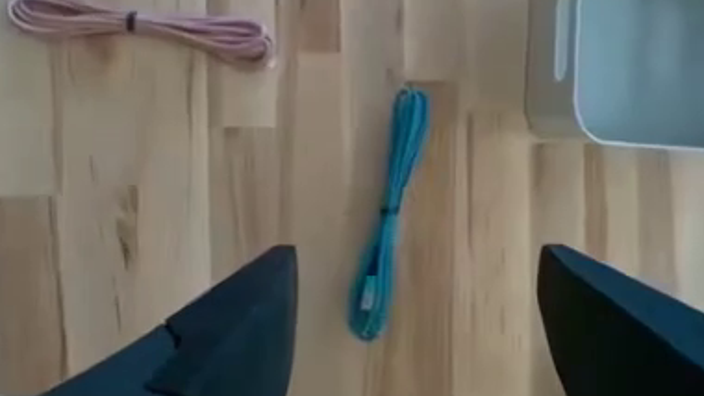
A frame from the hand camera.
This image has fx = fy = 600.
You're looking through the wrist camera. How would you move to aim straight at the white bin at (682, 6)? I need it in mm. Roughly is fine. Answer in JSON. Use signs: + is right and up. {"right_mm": 226, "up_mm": 10}
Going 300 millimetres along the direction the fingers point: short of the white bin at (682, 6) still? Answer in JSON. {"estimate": true}
